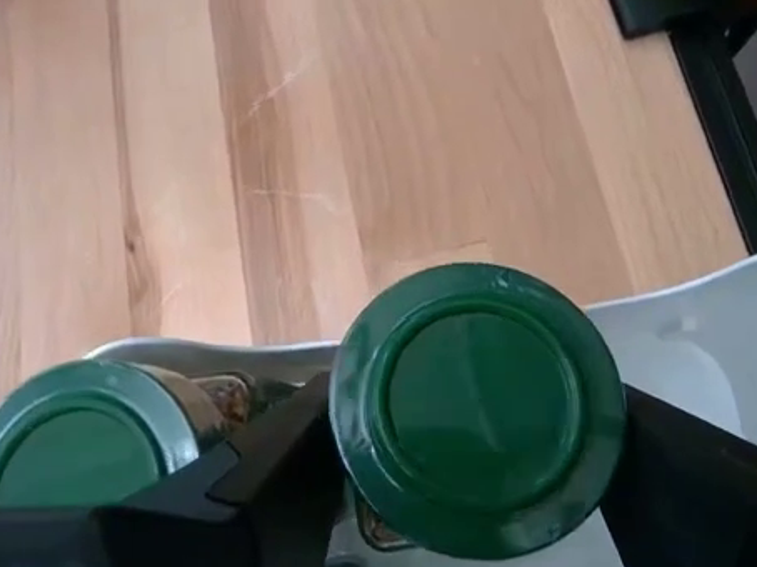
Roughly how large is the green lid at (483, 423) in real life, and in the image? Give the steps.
Real span: about 4.3 cm
Edge pixels: (417, 273), (539, 548)
Apparent span = sqrt((539 - 417)^2 + (548 - 273)^2) = 301 px
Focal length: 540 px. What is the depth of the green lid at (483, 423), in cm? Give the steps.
Depth = focal length * real span / apparent span = 540 * 4.3 / 301 = 7.7 cm
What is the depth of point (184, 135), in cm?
22.5
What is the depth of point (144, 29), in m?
0.238
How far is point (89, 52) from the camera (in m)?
0.238
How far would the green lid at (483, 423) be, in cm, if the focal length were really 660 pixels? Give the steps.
Depth = focal length * real span / apparent span = 660 * 4.3 / 301 = 9.4 cm
